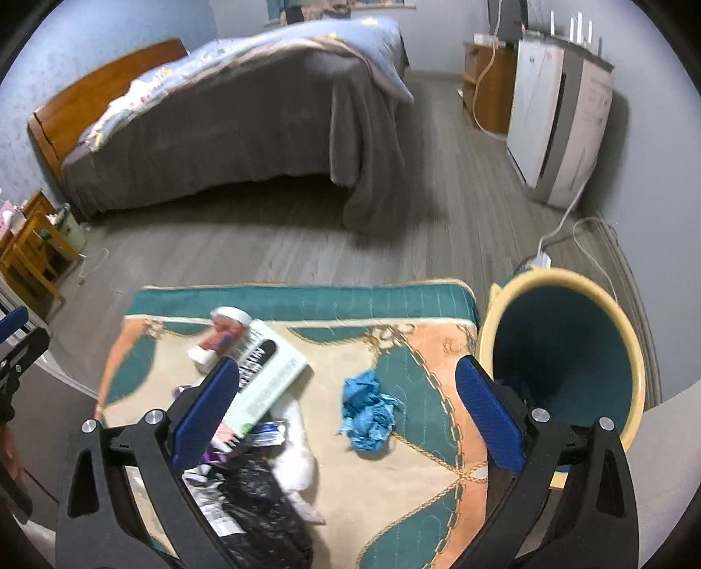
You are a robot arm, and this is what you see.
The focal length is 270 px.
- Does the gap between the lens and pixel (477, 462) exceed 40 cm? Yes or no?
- No.
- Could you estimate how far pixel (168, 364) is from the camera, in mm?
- Pixel (168, 364) sits about 288 mm away.
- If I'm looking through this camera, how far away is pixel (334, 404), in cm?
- That's 24.6 cm.
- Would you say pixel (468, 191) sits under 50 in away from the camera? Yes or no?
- Yes.
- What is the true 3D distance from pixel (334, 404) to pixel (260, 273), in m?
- It's about 0.503 m.
